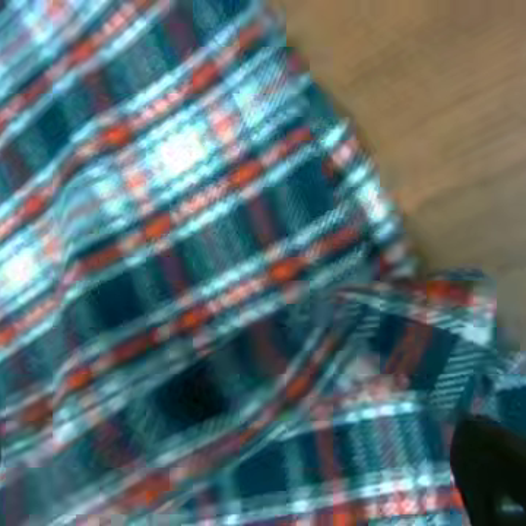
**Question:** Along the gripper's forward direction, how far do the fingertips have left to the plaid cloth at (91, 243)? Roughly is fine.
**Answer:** Approx. 10cm.

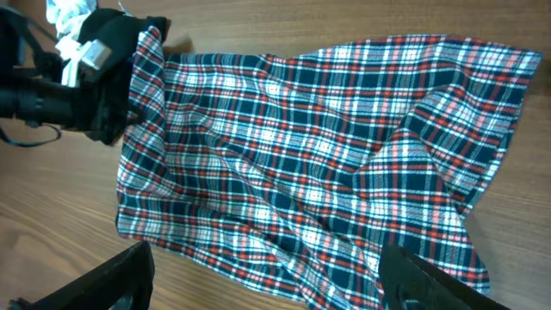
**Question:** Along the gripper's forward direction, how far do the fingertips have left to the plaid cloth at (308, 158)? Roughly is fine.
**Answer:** Approx. 29cm.

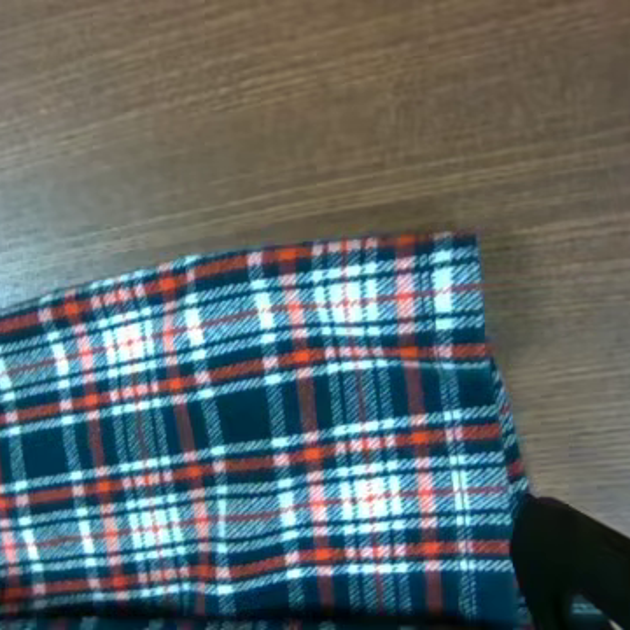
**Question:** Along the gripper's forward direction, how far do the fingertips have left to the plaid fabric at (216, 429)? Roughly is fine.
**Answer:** Approx. 11cm.

